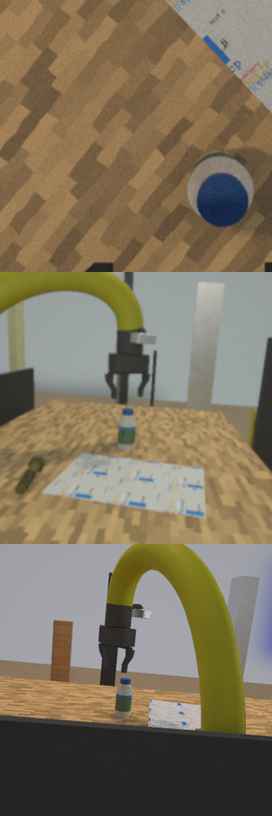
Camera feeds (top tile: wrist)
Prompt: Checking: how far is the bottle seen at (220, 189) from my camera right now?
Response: 16.1 centimetres.

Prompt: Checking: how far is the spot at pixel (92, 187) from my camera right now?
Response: 29.1 centimetres.

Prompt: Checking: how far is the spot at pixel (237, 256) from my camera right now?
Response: 25.7 centimetres.

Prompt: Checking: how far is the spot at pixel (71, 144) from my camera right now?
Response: 29.5 centimetres.

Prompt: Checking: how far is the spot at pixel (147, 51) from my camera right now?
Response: 27.7 centimetres.

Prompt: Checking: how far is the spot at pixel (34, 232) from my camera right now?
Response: 30.5 centimetres.

